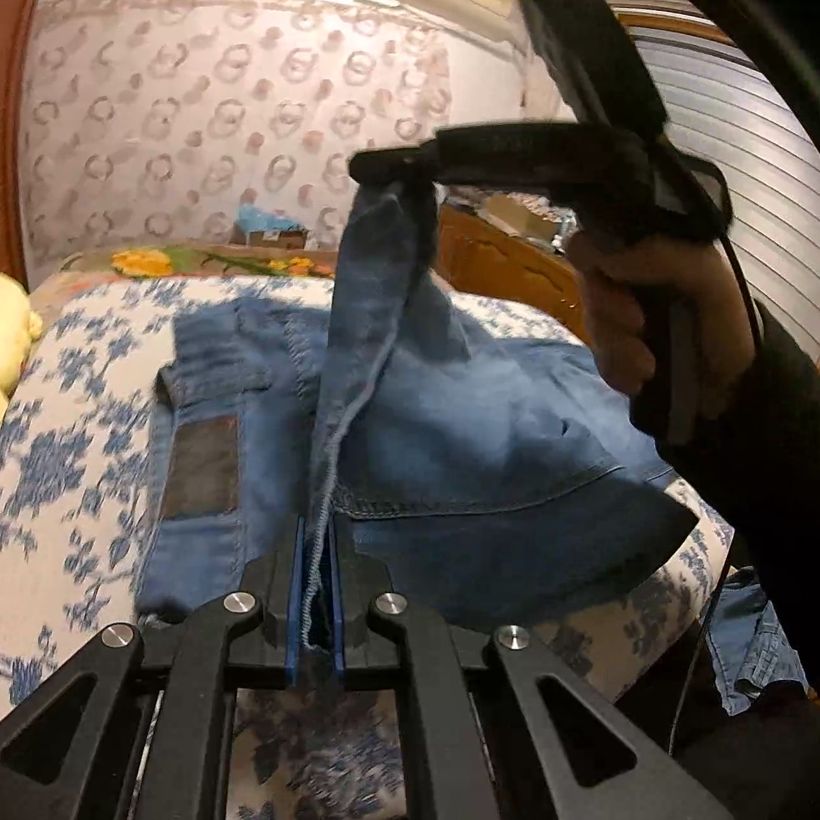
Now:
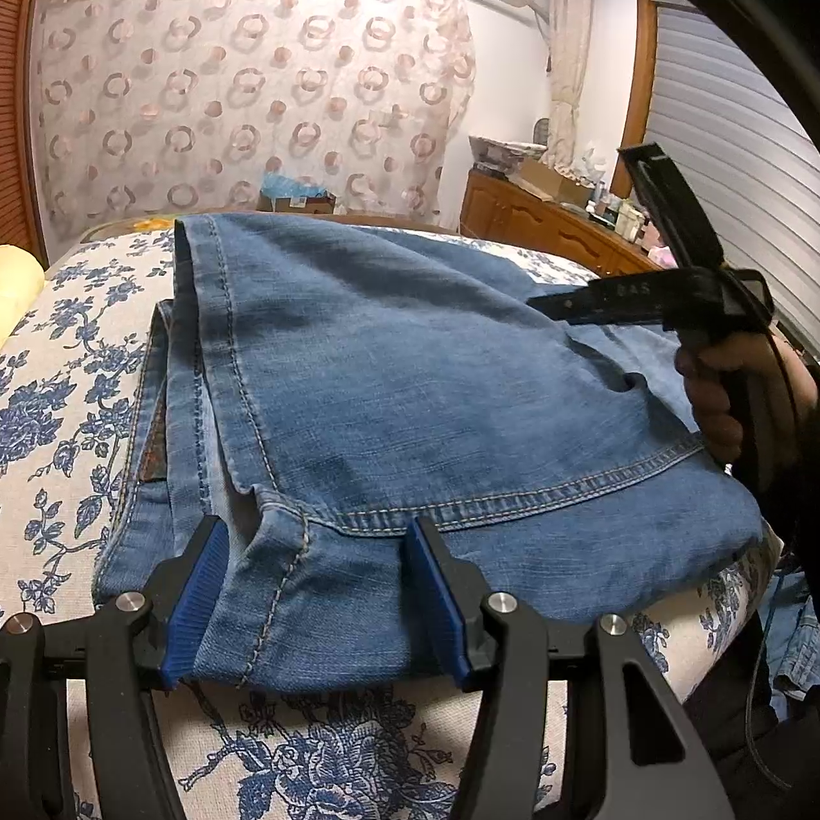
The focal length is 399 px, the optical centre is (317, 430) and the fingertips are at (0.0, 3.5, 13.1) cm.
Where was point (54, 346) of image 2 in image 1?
[66, 397]
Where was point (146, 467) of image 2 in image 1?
[166, 510]
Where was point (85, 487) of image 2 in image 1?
[113, 528]
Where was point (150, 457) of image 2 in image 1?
[169, 502]
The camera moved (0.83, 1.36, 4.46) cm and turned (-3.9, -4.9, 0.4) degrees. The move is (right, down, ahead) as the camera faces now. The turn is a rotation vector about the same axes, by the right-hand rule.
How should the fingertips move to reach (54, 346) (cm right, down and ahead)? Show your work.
Match in image 1: (66, 397)
Lens distortion: too large to triangulate
Estimated depth: about 19.9 cm
Right of the camera: about -15.9 cm
Down from the camera: about -5.1 cm
From the fingertips = (right, down, depth) - fingertips = (-15.9, -5.1, 19.9) - (0.0, 3.5, 13.1) = (-15.9, -8.6, 6.8) cm
Would closing now pinch that exact spot? no
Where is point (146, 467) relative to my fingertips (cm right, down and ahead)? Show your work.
Match in image 1: (166, 510)
Lens distortion: small
Without the rotation = (166, 510) rotated by (3.9, 4.9, -0.4) degrees = (206, 481)
Parallax in x = 206 - 146 = 60 px
Pixels from centre = 206 - 317 = -111 px
Depth = (focal length * move right - pixels from centre * move ahead) / parallax = (399 * 0.83 - (-111) * 4.46) / 60 = (331.17 - (-495.06)) / 60 = 826.23 / 60 = 13.8 cm
Right of the camera: about -6.4 cm
Down from the camera: about 1.4 cm
From the fingertips = (right, down, depth) - fingertips = (-6.4, 1.4, 13.8) - (0.0, 3.5, 13.1) = (-6.4, -2.1, 0.7) cm
Would closing now pinch that exact spot? no
